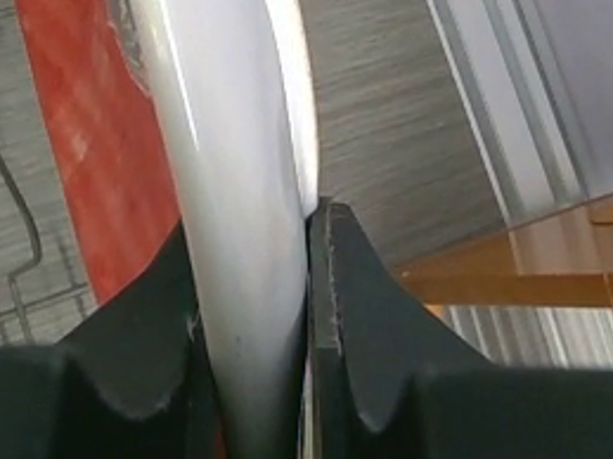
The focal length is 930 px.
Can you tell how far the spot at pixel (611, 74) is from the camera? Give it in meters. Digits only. 0.48
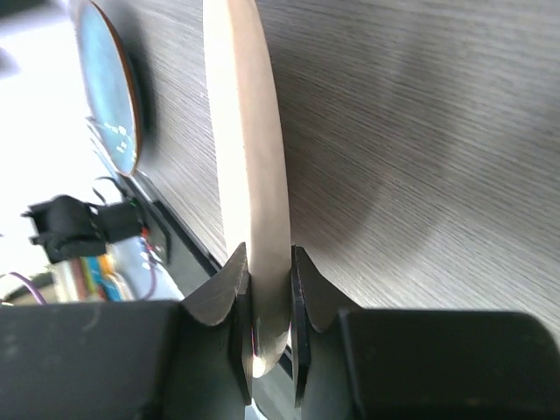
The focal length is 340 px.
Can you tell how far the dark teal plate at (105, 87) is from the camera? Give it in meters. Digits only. 0.49
